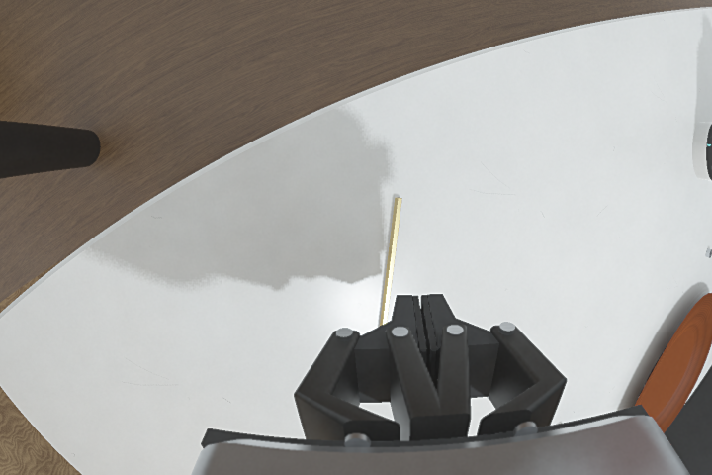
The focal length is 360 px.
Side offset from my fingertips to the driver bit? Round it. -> left 1 cm
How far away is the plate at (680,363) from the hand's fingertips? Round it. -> about 42 cm
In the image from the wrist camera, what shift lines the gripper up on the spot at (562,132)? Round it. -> right 8 cm, up 6 cm
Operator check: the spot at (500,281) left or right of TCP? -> right
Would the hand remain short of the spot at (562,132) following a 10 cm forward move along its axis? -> no
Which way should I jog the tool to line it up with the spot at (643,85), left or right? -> right
